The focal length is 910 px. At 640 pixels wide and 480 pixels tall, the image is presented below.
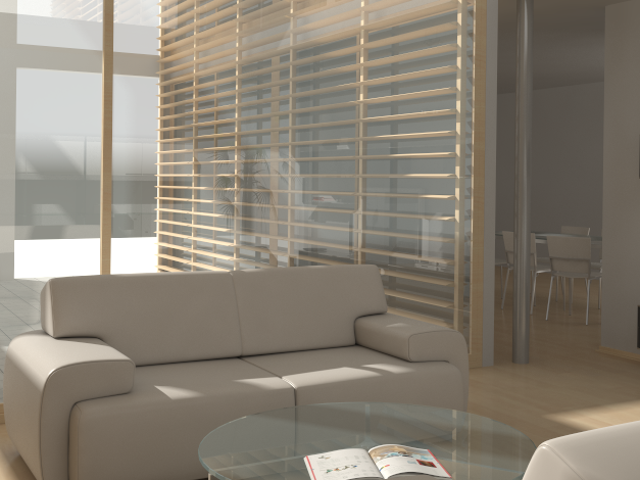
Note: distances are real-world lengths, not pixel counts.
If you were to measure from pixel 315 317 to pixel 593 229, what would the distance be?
8400 millimetres

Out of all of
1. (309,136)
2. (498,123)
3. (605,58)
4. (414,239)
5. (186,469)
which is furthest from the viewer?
(498,123)

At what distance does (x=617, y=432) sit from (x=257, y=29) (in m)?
4.24

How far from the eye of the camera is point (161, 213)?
209 inches

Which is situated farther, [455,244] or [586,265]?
[586,265]

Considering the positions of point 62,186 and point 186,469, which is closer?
point 186,469

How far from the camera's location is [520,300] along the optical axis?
651 centimetres

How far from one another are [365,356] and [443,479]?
1.72m

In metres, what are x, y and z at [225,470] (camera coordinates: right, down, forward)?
(-0.30, 0.74, 3.00)

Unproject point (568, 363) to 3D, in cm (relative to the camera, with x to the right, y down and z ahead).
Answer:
(181, 90, 658)

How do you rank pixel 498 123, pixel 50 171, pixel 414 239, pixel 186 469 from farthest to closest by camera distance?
pixel 498 123 > pixel 414 239 > pixel 50 171 > pixel 186 469

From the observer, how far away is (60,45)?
500cm

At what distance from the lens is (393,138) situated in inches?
236

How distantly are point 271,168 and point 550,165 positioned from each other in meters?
8.27

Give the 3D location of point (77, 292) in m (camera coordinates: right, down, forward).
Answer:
(-1.12, 0.24, 4.28)

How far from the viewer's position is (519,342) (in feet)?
21.4

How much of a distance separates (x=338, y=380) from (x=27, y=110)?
7.47 ft

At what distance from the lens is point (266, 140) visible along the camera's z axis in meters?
5.57

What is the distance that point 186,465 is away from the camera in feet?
12.4

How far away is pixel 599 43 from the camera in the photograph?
28.6 feet

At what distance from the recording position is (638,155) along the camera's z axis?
6.61m

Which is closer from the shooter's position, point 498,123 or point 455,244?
point 455,244

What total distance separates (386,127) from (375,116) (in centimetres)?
11
